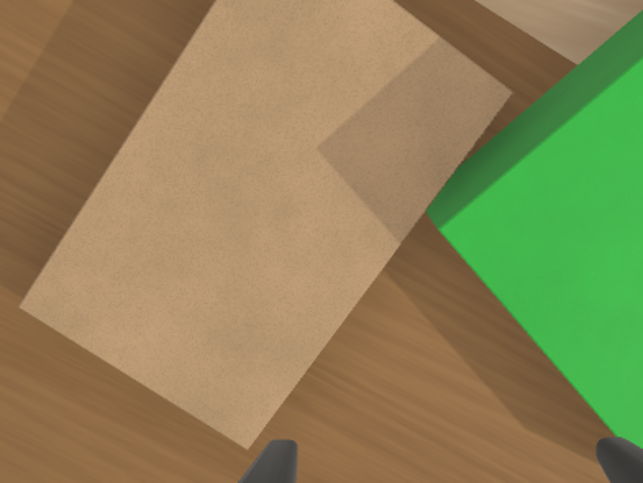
Q: How far does the camera sit from the box near [264, 184]?
A: 41.5 cm
Q: what is distance between the spot at [591, 396] and the box near [264, 184]
A: 18.9 cm
Q: Compute the depth of the spot at [591, 396] in camera coordinates.
A: 40.1 cm
Q: Does the camera see the spot at [571, 475] from a shorter distance than the spot at [215, 30]? Yes or no?
A: no
Q: How far into the scene is the spot at [386, 473], counting from the camera?
A: 48.9 cm
Q: Tell me the distance from the camera to the spot at [478, 166].
A: 42.0 cm
